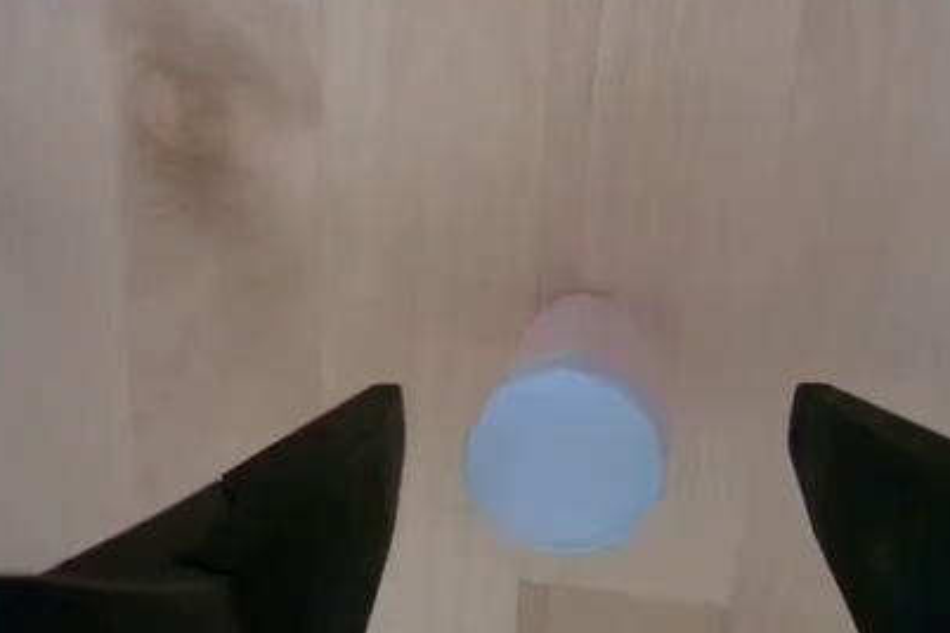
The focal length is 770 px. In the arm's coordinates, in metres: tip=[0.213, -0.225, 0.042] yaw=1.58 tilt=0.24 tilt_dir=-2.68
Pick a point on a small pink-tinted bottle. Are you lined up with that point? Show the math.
Small pink-tinted bottle: at (565, 433)
Going straight down, the gripper lands at: (592, 424)
Gap right in the picture ≈ -0.003 m
Gap up in the picture ≈ -0.001 m
Picture right, in the arm's axes = (cos(yaw), sin(yaw)) = (cos(1.58), sin(1.58)) = (-0.009, 1.000)
Picture up, in the arm's axes = (-sin(yaw), cos(yaw)) = (-1.000, -0.009)
Move = gap right × picture right + gap up × picture up = -0.003 × (-0.009, 1.000) + (-0.001) × (-1.000, -0.009) = (0.001, -0.003) m
New position = tip + move = (0.213, -0.225) + (0.001, -0.003) = (0.214, -0.228) m
Distance to move = √(0.001² + (-0.003)²) = 0.003 m
Lined up (within 0.02 m)? 0.003 < 0.02, so yes
